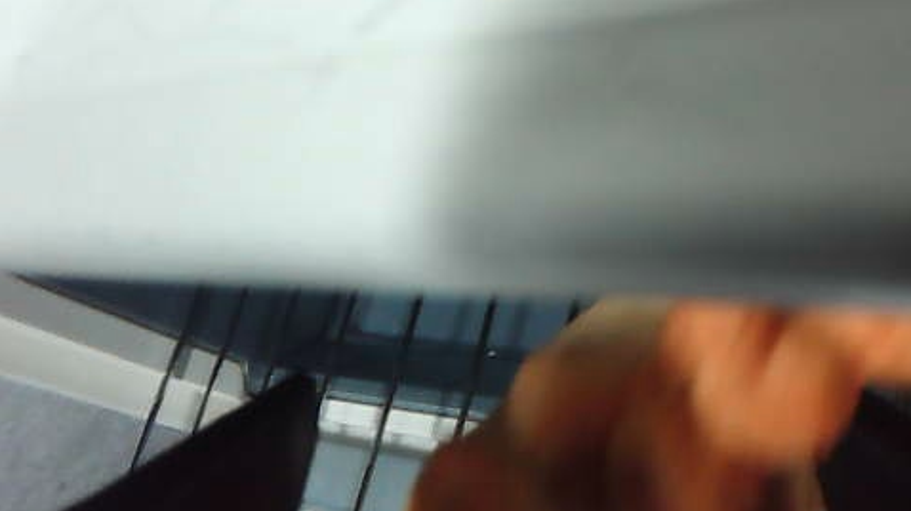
Compute the lateral displacement of the golden-orange bread near (622,496) from the center of the fingertips. Tell me briefly. -> 6 millimeters right.
What's the distance to the golden-orange bread near (622,496) from the camera position? Tell me briefly. -> Somewhere near 101 millimeters.
